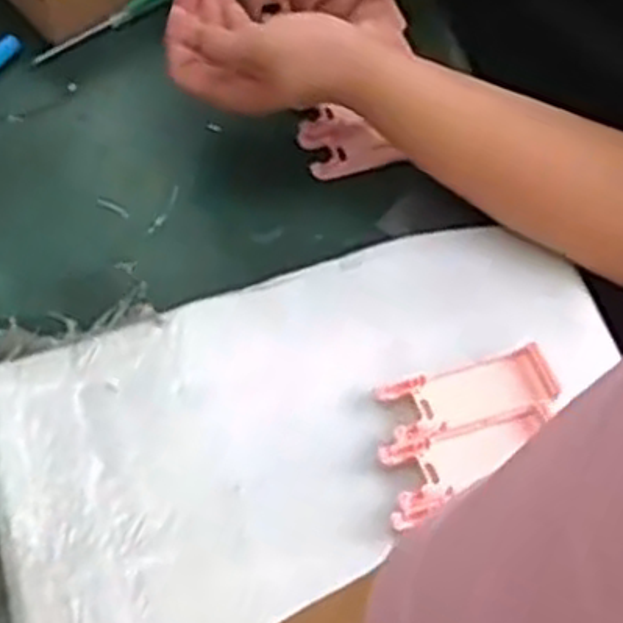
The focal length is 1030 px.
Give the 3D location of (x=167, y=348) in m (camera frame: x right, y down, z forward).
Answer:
(-0.086, 0.022, 0.612)

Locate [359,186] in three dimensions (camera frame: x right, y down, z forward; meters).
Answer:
(0.033, -0.087, 0.716)

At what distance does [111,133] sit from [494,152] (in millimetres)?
271

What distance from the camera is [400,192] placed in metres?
0.708

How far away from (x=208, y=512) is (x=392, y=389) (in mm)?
132

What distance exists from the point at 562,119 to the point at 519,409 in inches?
7.69

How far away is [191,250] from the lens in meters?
0.693

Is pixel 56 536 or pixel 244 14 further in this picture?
pixel 244 14

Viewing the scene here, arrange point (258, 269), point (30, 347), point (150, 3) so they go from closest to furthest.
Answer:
point (30, 347), point (258, 269), point (150, 3)

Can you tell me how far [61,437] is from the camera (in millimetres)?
583

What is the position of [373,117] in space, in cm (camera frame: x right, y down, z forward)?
(4.0, -12.5, 66.6)

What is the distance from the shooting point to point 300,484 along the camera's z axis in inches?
23.02

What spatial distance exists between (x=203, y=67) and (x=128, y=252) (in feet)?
0.435

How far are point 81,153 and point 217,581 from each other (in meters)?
0.327

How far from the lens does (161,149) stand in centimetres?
73.5

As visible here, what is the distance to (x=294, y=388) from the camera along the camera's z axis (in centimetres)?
61.0

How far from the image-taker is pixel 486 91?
66.5cm

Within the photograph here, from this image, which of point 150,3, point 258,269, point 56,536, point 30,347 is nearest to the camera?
point 56,536

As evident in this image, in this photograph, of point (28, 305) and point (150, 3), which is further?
point (150, 3)

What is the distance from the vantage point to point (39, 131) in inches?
28.92

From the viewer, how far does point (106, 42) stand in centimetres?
78.6

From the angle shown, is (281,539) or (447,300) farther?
(447,300)

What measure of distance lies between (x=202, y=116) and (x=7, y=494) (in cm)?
31.7
